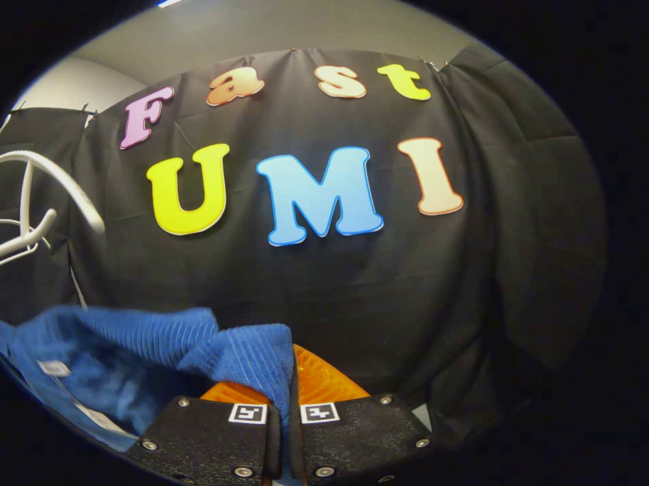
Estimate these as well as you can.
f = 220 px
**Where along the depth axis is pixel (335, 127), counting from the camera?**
Depth: 22.8 in.

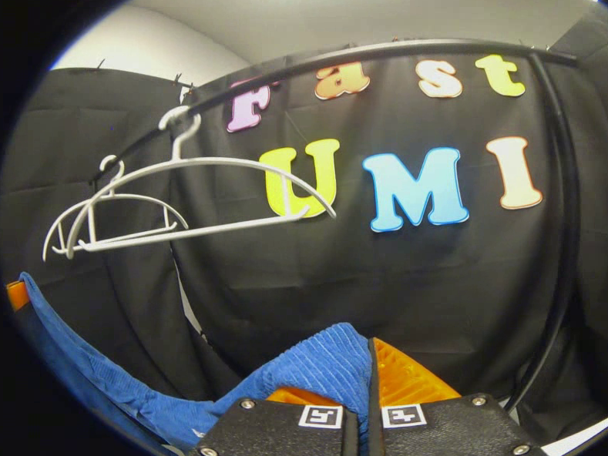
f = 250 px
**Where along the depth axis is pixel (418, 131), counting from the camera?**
Depth: 28.2 in.

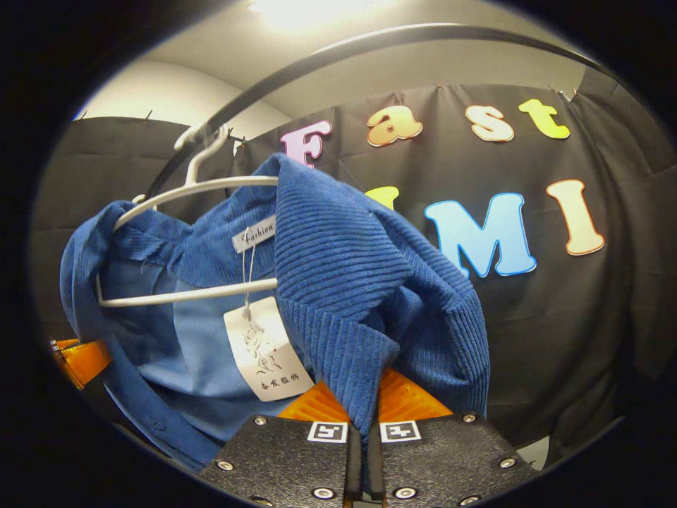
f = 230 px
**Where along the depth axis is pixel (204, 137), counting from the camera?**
Depth: 6.3 in.

